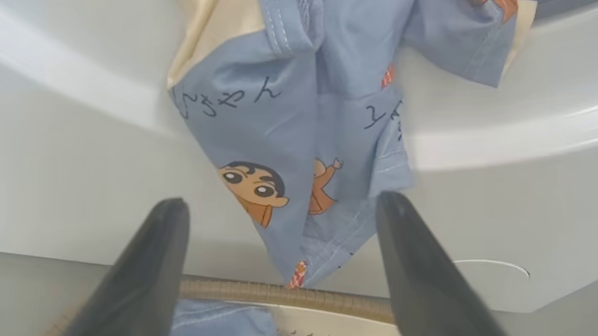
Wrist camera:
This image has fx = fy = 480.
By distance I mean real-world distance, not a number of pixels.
Query: Measure the point at (33, 85) to the point at (535, 185), straight line.
Result: around 10.6 inches
Query: In three-dimensional space, how far apart are the point at (301, 179) and the point at (24, 219)?
Result: around 9.5 inches
Query: What's the distance from my viewpoint to the point at (33, 85)?
Result: around 8.8 inches
Query: Depth estimate for the point at (24, 219), please.
Result: around 13.8 inches
